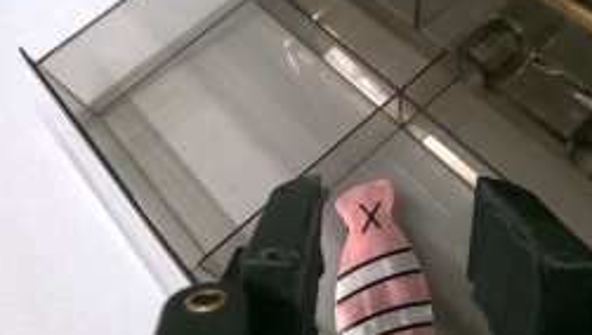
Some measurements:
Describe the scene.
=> A clear, smoky plastic tray with divided compartments sits on a white surface. Two dark gripper fingers reach in from the bottom of the view. Between them lies a pink item with silvery stripes, black lines and a black X.
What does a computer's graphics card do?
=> It produces the images that are shown on the screen.
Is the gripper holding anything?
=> No, its fingers look open.
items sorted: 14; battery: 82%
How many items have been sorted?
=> 14 items have been sorted.
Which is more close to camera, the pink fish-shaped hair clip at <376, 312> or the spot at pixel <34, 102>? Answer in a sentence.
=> Of the pink fish-shaped hair clip at <376, 312> and the spot at pixel <34, 102>, the camera is closer to the pink fish-shaped hair clip at <376, 312>.
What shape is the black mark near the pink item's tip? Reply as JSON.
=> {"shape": "X"}
